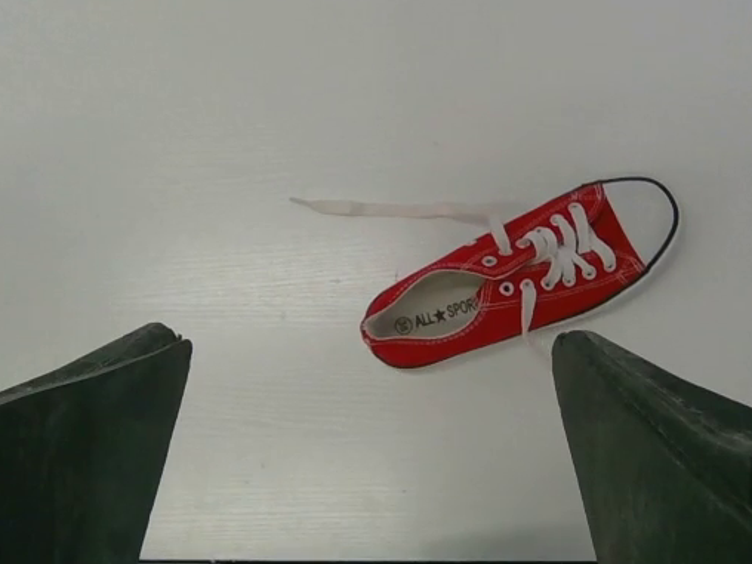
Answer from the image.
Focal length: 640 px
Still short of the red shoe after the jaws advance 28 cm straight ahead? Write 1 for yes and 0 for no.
0
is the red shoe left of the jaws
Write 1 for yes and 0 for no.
0
